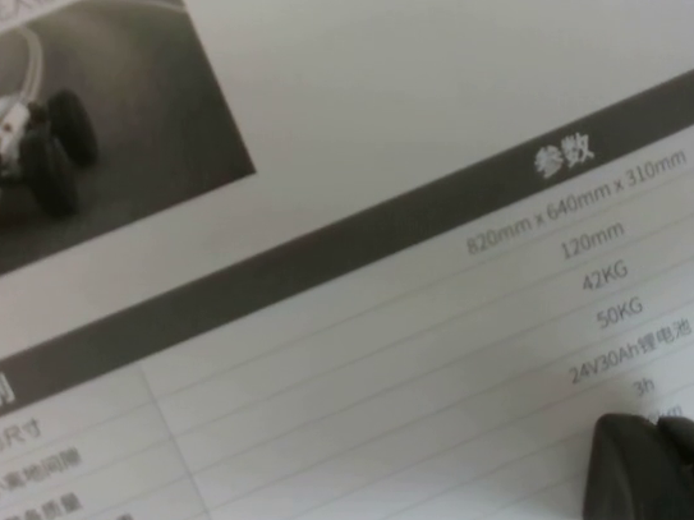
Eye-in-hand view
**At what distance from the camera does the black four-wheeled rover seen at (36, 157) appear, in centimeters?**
11.8 centimeters from the camera.

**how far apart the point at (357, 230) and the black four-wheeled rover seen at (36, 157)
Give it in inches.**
~2.0 inches

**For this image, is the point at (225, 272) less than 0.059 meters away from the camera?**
nope

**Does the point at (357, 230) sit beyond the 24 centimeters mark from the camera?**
nope

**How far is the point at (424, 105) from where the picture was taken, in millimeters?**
About 127 millimeters from the camera.

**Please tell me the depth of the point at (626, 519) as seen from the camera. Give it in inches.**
Its depth is about 3.5 inches.

